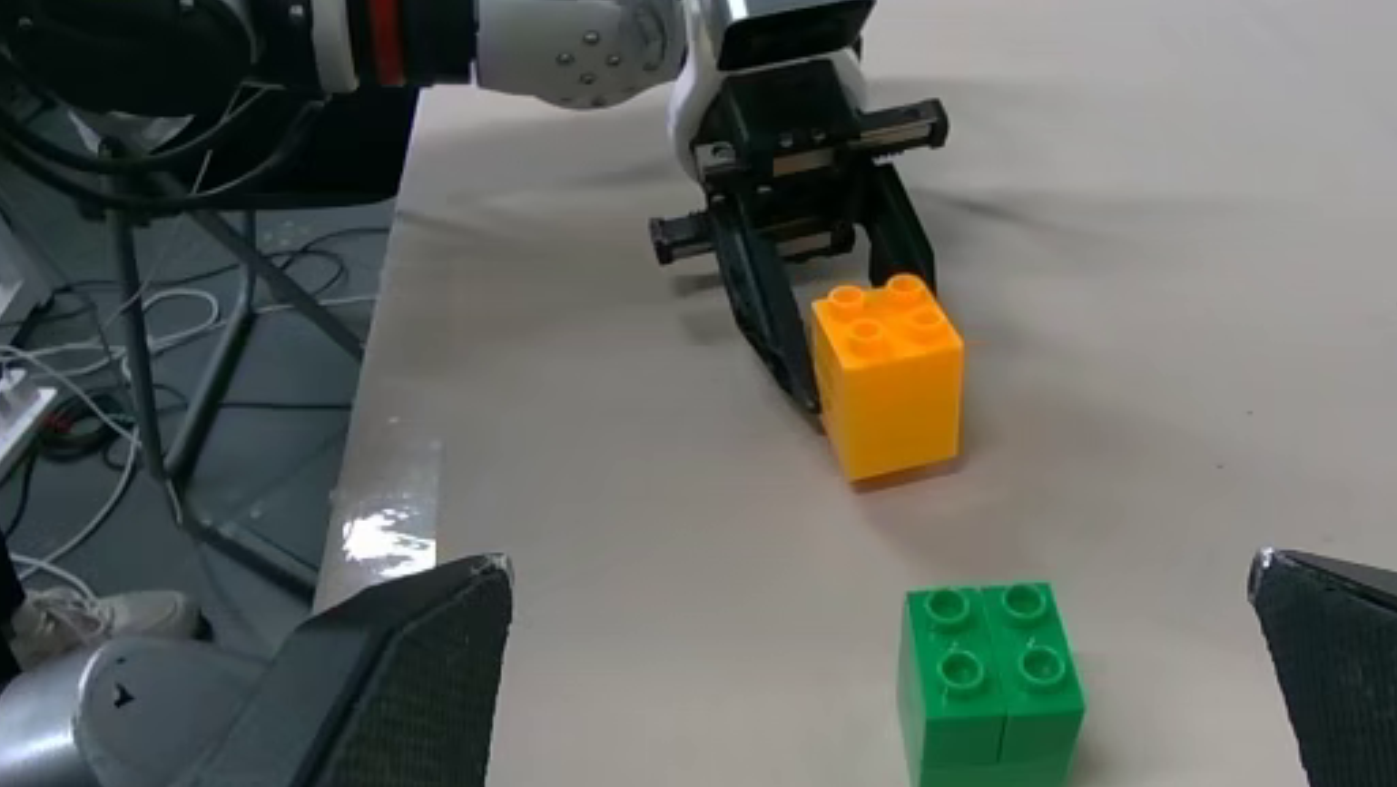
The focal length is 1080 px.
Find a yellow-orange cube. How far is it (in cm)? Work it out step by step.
Pixel: (889, 355)
Opposite edges: (875, 288), (909, 468)
Size in the image = sqrt((909 - 875)^2 + (468 - 288)^2) = 183 px
Physical size: about 4.9 cm
Depth = focal length * physical size / size in the image = 1080 * 4.9 / 183 = 28.9 cm
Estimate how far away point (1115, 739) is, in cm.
24.0
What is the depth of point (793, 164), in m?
0.32
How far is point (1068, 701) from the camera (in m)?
0.21
